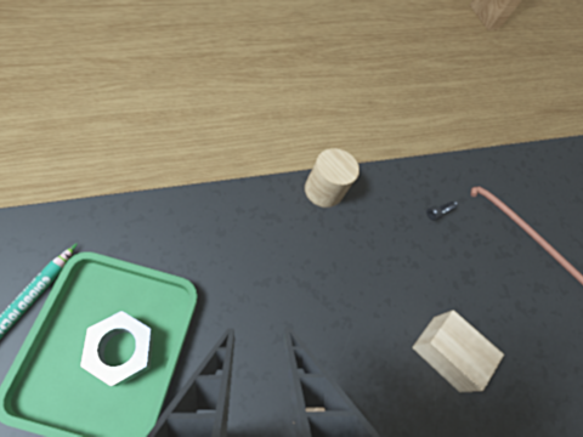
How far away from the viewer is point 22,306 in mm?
233

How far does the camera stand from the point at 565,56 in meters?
1.66

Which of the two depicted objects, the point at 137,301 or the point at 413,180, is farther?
the point at 413,180

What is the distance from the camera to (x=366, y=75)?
135.4cm

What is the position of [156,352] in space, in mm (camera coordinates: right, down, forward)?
(-94, 93, 244)

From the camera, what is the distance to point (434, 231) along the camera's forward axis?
13.58 inches

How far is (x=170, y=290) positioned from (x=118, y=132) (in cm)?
91.9

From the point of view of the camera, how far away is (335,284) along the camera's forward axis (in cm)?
30.0

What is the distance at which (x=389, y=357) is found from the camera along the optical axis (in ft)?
0.93

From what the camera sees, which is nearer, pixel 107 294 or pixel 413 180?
pixel 107 294

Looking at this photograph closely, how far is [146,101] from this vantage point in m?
1.10

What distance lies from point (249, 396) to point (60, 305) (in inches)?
5.81

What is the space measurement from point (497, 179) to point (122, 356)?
37.9cm

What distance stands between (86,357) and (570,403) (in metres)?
0.35

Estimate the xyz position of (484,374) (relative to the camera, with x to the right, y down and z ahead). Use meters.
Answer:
(0.131, 0.107, 0.266)

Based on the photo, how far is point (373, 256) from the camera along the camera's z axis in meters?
0.32
